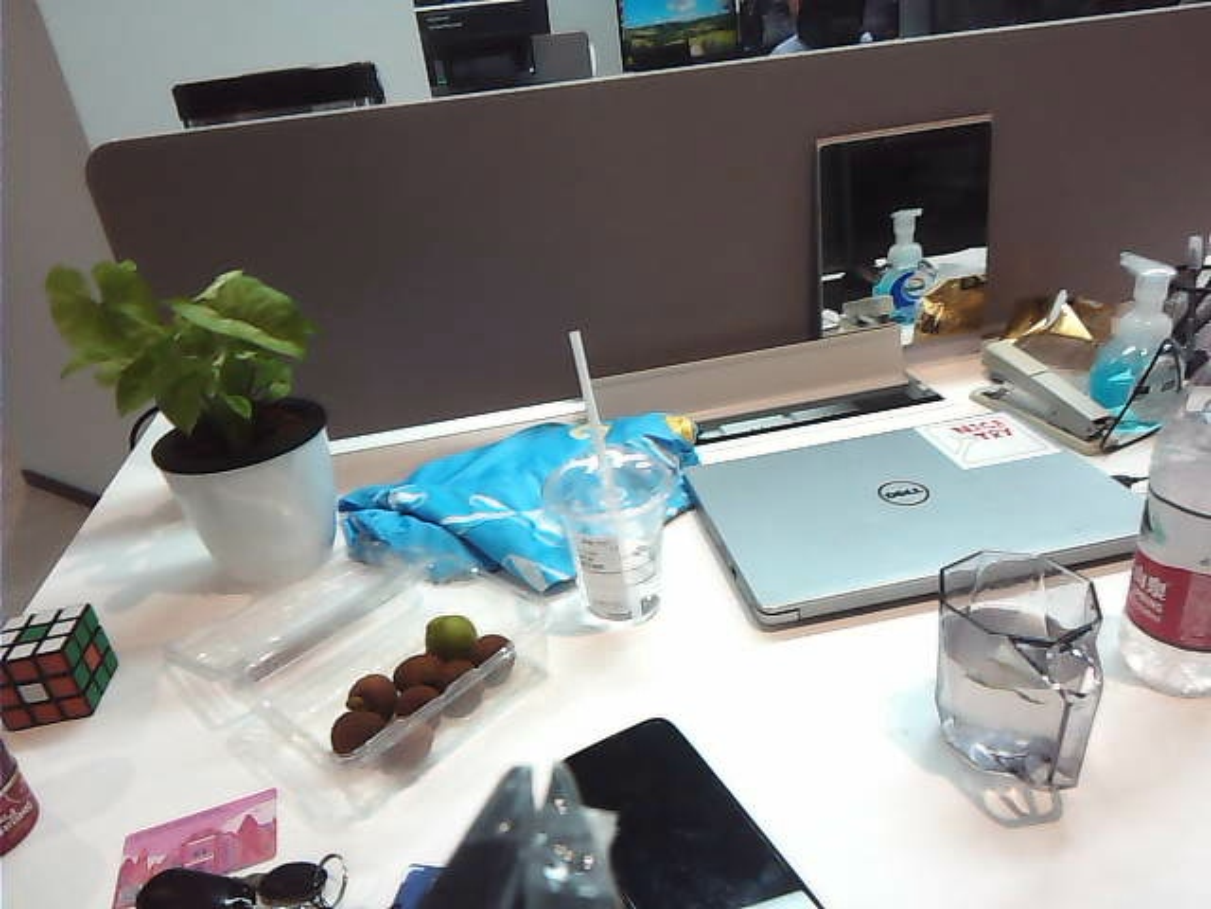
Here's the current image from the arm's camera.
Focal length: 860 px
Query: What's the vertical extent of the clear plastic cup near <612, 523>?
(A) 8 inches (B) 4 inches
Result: B
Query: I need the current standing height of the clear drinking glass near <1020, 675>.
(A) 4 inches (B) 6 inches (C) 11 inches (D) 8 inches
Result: A
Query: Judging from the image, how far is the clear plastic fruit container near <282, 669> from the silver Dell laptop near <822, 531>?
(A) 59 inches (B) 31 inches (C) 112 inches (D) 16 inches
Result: D
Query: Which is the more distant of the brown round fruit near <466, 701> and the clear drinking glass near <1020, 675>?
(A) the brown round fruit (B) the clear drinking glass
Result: A
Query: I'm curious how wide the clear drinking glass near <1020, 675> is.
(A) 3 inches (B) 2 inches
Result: A
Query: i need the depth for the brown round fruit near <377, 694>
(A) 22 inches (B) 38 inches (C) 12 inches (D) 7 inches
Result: A
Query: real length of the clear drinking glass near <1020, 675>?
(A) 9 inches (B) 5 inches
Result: B
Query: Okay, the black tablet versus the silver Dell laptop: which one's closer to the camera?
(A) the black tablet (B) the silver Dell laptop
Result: A
